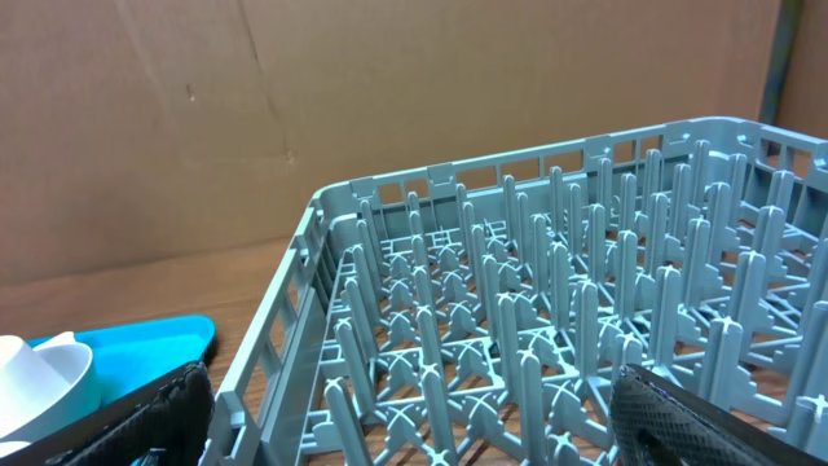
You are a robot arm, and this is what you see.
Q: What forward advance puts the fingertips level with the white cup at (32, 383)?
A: 7.0 inches
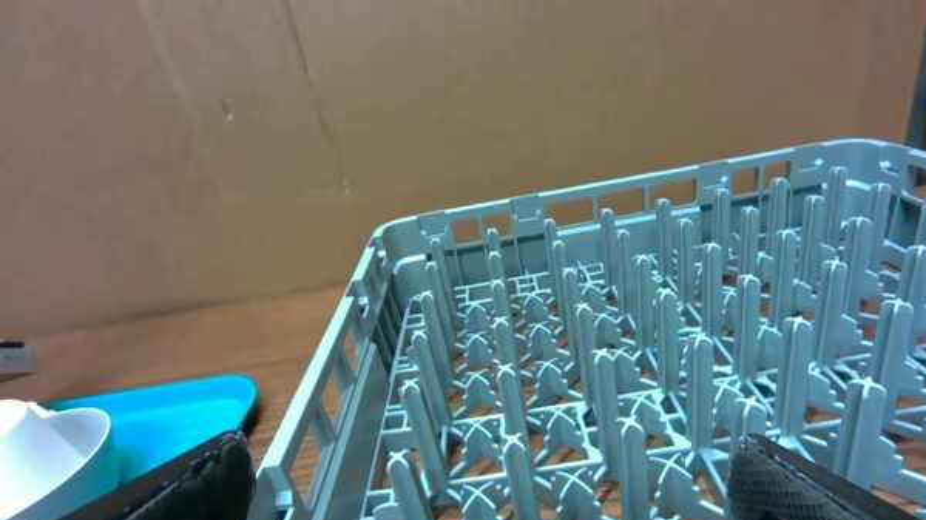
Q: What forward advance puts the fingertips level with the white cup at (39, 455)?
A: 7.0 inches
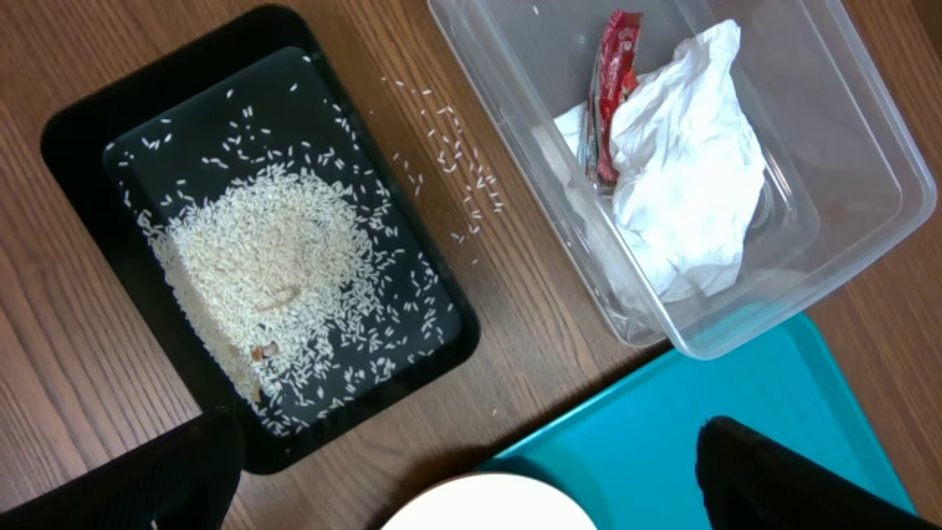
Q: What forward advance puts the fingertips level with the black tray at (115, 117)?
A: 10.5 inches
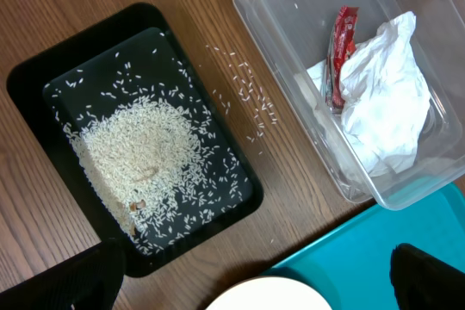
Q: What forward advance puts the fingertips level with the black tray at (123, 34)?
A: 11.7 inches
